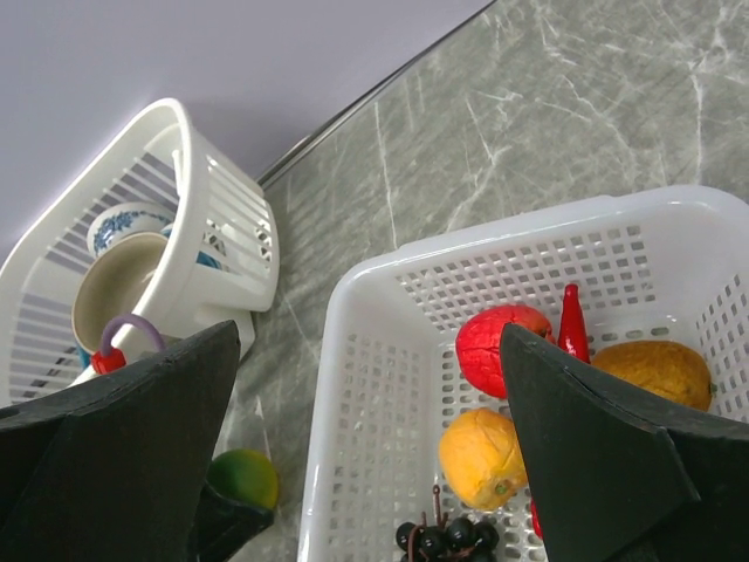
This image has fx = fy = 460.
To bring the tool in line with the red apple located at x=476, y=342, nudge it right.
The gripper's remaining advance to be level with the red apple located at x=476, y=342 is 8.5cm.
